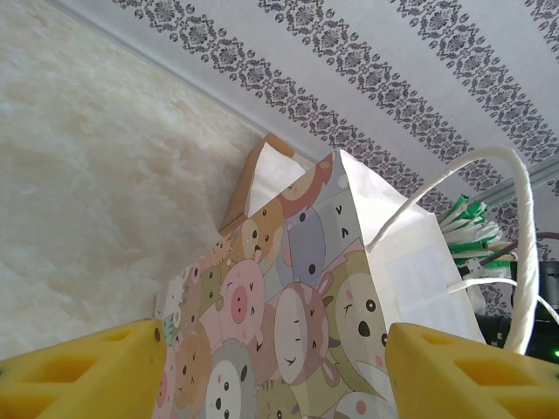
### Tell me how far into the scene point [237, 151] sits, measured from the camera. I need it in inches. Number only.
24

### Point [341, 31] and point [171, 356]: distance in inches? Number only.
22

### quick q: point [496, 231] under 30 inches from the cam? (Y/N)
Y

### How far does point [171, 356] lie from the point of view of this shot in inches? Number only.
12

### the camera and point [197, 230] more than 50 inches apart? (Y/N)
N

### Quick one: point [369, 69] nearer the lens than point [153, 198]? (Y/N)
N

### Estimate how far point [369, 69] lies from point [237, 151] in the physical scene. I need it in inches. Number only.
11

